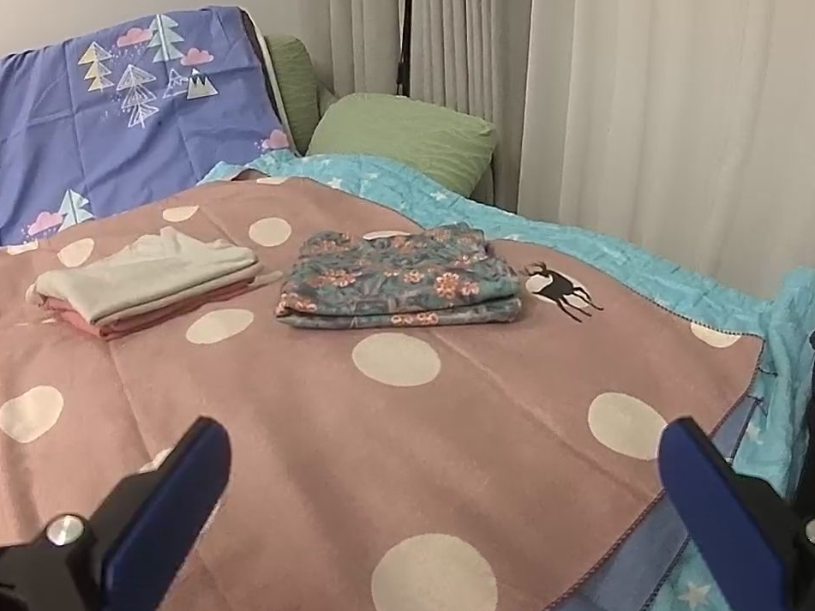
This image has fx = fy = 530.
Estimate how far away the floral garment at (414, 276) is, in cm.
49.1
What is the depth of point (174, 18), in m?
1.173
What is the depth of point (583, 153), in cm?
104.9
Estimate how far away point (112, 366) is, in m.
0.382
